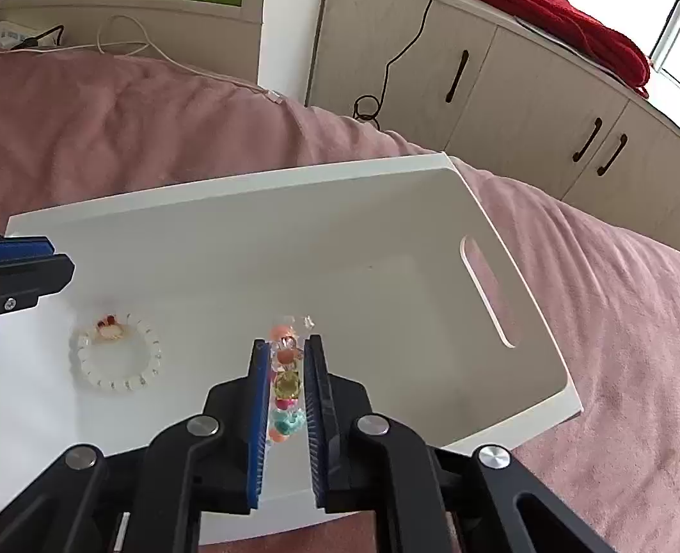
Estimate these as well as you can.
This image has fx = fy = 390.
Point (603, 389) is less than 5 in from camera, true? nope
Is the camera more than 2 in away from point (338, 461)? yep
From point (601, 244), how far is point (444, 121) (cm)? 54.8 cm
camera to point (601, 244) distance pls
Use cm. 37.9 cm
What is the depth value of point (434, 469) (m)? 0.071 m
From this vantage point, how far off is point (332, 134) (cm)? 38.7 cm
